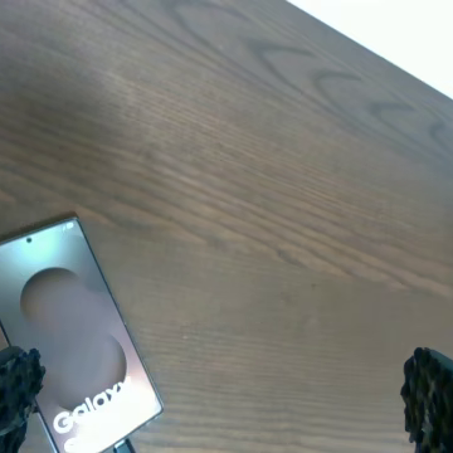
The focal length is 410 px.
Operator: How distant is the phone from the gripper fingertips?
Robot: Around 228 mm.
